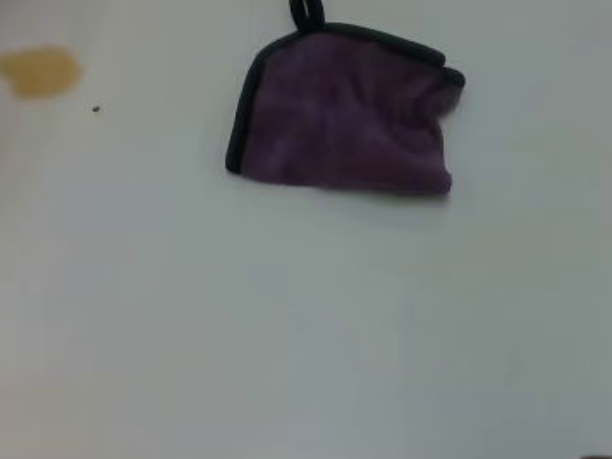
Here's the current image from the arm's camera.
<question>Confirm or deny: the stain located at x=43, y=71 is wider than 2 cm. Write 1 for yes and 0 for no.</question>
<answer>1</answer>
